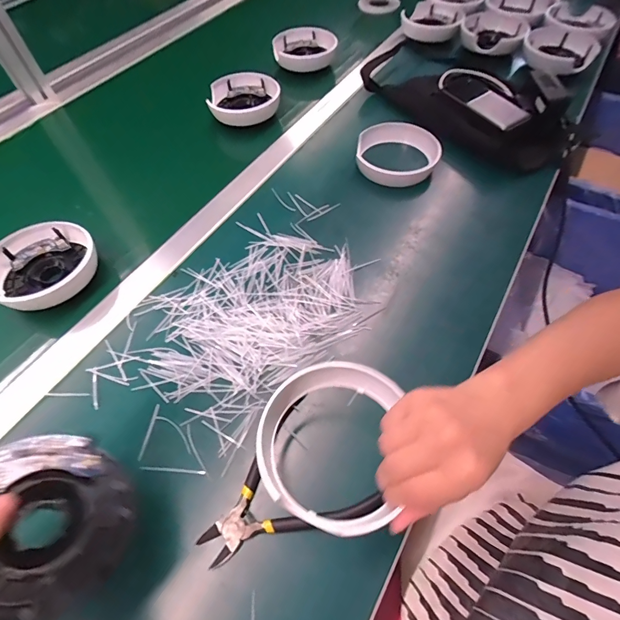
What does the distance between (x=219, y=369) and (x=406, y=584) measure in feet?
0.915

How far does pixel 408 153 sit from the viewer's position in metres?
0.565

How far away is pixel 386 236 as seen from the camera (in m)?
0.479

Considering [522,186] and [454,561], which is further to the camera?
[522,186]

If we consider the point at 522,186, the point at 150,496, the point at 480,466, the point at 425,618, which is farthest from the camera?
the point at 522,186

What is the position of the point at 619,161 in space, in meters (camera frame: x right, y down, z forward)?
(0.872, -0.420, 1.042)

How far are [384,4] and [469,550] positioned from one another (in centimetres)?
104.3

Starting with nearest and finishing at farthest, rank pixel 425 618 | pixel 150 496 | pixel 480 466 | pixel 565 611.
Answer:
pixel 480 466 → pixel 565 611 → pixel 150 496 → pixel 425 618

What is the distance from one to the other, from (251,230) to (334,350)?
0.199 metres

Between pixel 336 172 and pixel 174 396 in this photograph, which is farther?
pixel 336 172

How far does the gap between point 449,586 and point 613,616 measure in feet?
0.573

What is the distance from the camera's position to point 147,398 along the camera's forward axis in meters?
0.355

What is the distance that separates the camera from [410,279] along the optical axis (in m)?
0.425

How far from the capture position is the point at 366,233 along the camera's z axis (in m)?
0.480

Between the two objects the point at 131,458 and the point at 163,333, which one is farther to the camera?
the point at 163,333

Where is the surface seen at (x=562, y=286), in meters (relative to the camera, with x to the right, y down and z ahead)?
(0.566, -0.053, 0.829)

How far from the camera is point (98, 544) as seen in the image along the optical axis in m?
0.228

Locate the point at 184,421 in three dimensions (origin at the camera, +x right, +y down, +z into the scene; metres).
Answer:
(-0.116, 0.103, 0.342)

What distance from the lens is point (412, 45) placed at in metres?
0.724

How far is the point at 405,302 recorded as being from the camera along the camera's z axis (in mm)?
411

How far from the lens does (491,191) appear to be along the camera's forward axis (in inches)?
20.21

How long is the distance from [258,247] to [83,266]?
0.202 meters

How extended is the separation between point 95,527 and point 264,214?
374 millimetres
